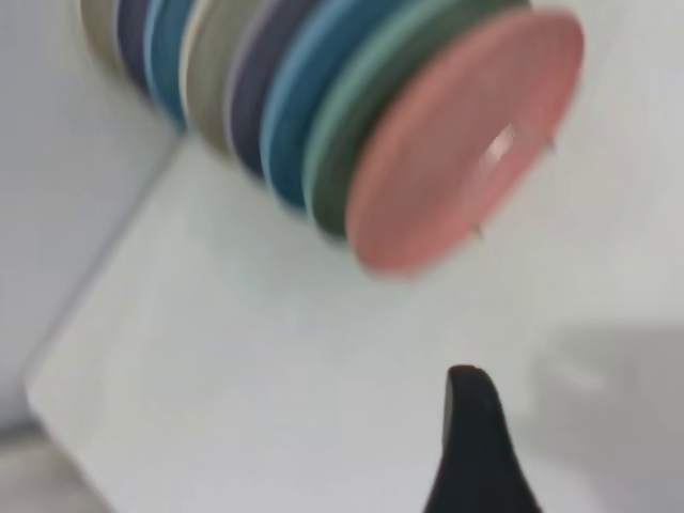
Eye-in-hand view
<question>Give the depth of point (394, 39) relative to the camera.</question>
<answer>around 0.338 m</answer>
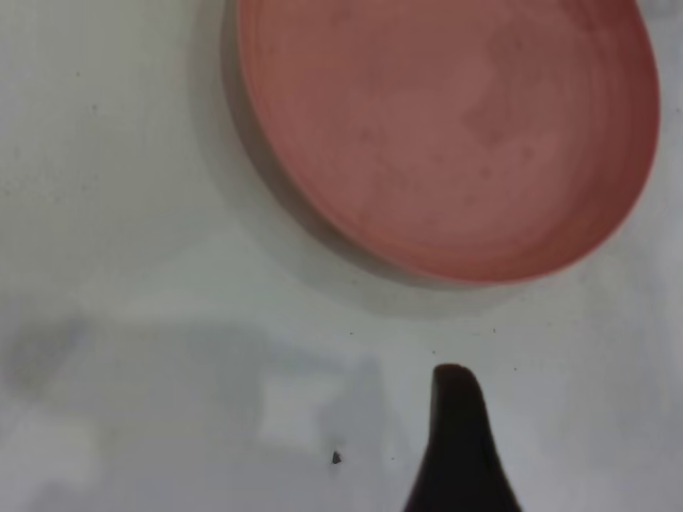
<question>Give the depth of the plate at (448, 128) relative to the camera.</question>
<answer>around 0.290 m</answer>
